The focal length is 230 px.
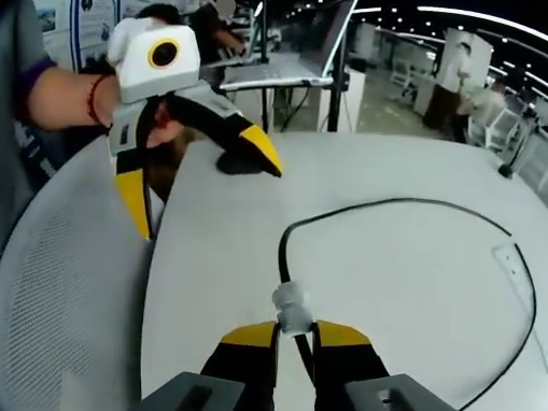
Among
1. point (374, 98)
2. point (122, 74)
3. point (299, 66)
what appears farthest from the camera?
point (374, 98)

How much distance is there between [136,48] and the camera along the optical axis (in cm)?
12.2

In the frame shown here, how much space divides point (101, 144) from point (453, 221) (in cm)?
61.3

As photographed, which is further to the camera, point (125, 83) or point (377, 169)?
point (377, 169)

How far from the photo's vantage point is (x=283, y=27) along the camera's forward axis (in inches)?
149.18

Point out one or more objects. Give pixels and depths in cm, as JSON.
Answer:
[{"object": "gland", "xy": [293, 309], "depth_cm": 11.0}]

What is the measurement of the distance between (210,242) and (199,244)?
0.016m

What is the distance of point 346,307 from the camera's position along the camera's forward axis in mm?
236

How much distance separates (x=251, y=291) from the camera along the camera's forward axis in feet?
0.837

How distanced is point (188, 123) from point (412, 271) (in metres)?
0.327

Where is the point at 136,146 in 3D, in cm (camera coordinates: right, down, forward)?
(-10.5, -4.5, 14.8)

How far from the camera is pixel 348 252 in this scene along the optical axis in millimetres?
296

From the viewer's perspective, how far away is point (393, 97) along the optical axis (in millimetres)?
3808

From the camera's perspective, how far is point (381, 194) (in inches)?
15.35

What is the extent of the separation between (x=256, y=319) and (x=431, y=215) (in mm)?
346

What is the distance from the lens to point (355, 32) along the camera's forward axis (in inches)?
149.71

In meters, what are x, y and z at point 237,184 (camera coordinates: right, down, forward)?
(-0.066, -0.038, 0.407)

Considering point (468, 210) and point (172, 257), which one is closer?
point (172, 257)
